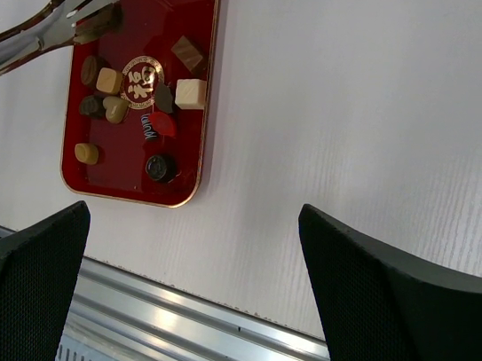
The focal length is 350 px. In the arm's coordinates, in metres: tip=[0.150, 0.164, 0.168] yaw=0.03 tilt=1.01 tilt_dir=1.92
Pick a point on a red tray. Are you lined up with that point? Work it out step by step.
Red tray: at (180, 3)
Going straight down, the gripper lands at: (280, 204)
Offset right in the image ≈ -0.096 m
Offset up in the image ≈ 0.195 m
Image right, in the arm's axes = (cos(yaw), sin(yaw)) = (cos(0.03), sin(0.03)) = (1.000, 0.030)
Image up, in the arm's axes = (-sin(yaw), cos(yaw)) = (-0.030, 1.000)
Move = offset right · image right + offset up · image up = -0.096 · (1.000, 0.030) + 0.195 · (-0.030, 1.000) = (-0.102, 0.192) m
Target = tip + move = (0.150, 0.164) + (-0.102, 0.192) = (0.048, 0.356) m
Distance to move = √((-0.102)² + 0.192²) = 0.217 m
Lined up (within 0.02 m)? 0.217 ≥ 0.02, so no
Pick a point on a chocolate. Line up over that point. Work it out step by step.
Chocolate: at (190, 93)
Going straight down, the gripper lands at: (280, 204)
Offset right in the image ≈ -0.077 m
Offset up in the image ≈ 0.098 m
Image right, in the arm's axes = (cos(yaw), sin(yaw)) = (cos(0.03), sin(0.03)) = (1.000, 0.030)
Image up, in the arm's axes = (-sin(yaw), cos(yaw)) = (-0.030, 1.000)
Move = offset right · image right + offset up · image up = -0.077 · (1.000, 0.030) + 0.098 · (-0.030, 1.000) = (-0.080, 0.096) m
Target = tip + move = (0.150, 0.164) + (-0.080, 0.096) = (0.070, 0.260) m
Distance to move = √((-0.080)² + 0.096²) = 0.125 m
Lined up to begin with (within 0.02 m)? 0.125 ≥ 0.02, so no
